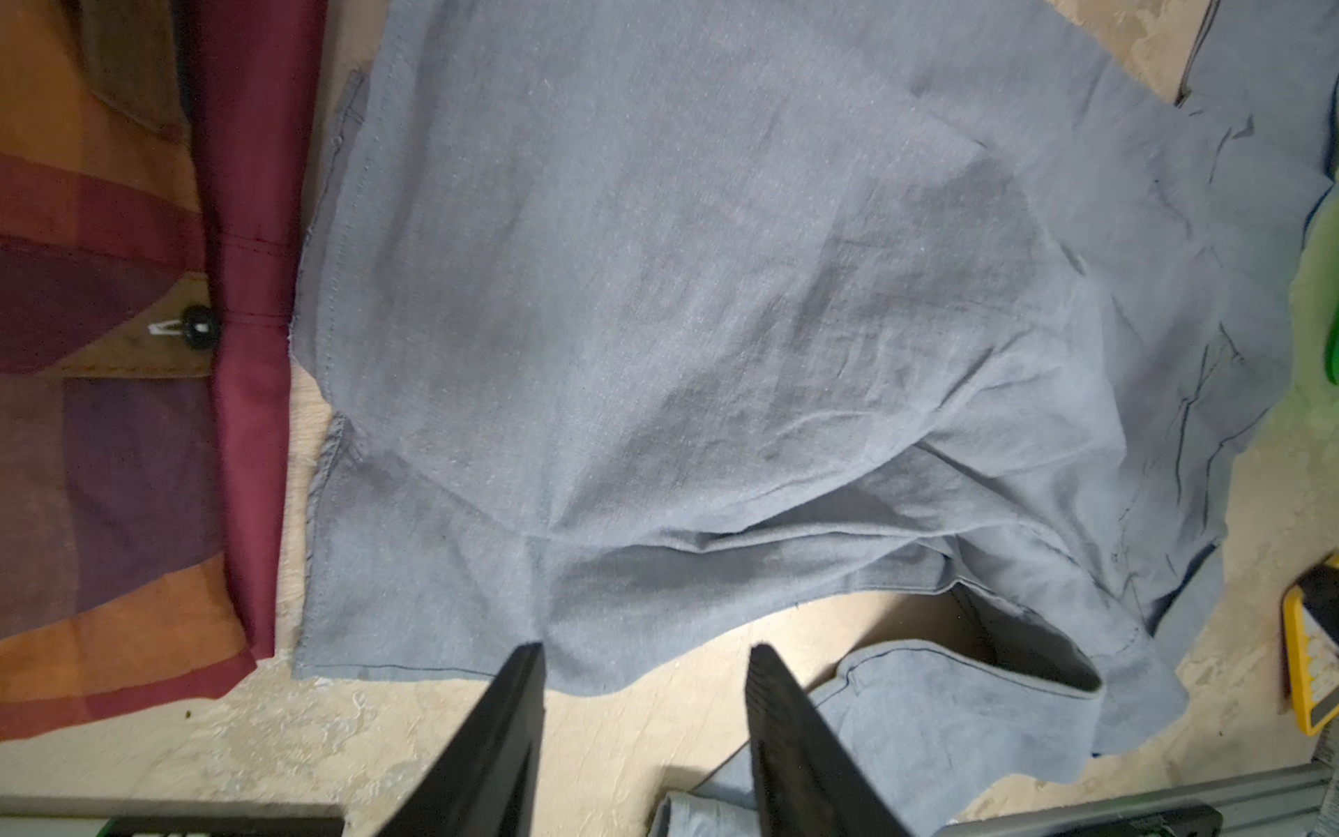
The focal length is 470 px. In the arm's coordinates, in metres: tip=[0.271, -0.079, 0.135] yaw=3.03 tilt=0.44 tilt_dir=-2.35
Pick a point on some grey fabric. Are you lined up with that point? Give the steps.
Grey fabric: pixel (797, 300)
Spot straight below the gripper: (571, 512)
Gap right in the image ≈ 0.105 m
Gap up in the image ≈ 0.079 m
Image right, in the arm's axes = (cos(yaw), sin(yaw)) = (cos(3.03), sin(3.03)) = (-0.994, 0.111)
Image up, in the arm's axes = (-sin(yaw), cos(yaw)) = (-0.111, -0.994)
Move = gap right × image right + gap up × image up = 0.105 × (-0.994, 0.111) + 0.079 × (-0.111, -0.994) = (-0.113, -0.067) m
Goal = tip + move = (0.271, -0.079) + (-0.113, -0.067) = (0.158, -0.146) m
Length of the move = √((-0.113)² + (-0.067)²) = 0.131 m
Lined up (within 0.02 m)? 0.131 ≥ 0.02, so no
